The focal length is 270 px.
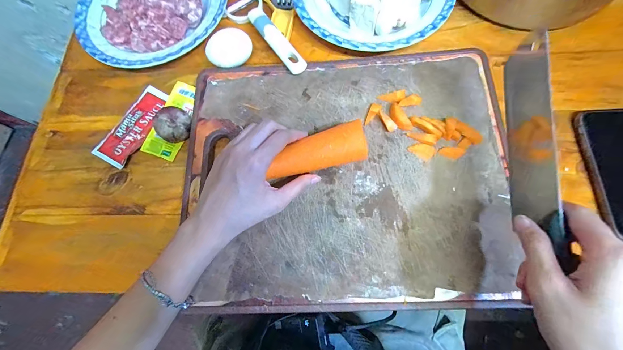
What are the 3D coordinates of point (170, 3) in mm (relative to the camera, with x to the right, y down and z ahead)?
(-185, -226, 352)

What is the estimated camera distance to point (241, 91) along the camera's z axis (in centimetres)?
34.6

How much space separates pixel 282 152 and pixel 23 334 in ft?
4.77

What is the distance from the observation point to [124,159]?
0.34 m

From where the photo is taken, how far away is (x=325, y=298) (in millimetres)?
270

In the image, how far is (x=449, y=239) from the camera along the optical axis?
0.28 meters

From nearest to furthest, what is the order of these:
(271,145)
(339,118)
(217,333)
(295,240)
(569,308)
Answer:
(569,308)
(271,145)
(295,240)
(339,118)
(217,333)

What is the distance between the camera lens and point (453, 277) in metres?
0.27

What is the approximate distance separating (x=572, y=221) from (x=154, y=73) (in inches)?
19.13

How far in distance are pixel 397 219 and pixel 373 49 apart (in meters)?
0.21

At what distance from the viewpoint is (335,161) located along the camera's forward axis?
0.28m

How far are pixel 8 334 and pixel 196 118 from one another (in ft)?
4.49

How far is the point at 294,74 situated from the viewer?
1.133 ft

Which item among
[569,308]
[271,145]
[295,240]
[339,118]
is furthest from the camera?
[339,118]

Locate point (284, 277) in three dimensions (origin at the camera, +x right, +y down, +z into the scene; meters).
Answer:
(-0.028, 0.107, 0.278)

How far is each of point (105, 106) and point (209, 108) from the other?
15.7cm

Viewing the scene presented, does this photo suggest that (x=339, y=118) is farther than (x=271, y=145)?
Yes

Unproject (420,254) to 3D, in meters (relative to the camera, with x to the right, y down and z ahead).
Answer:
(0.113, 0.082, 0.276)

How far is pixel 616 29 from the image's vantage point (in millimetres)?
354

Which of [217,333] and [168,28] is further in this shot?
[217,333]

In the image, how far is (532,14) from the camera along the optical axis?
36.9 cm

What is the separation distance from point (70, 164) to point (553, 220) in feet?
1.68

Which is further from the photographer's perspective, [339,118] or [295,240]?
[339,118]
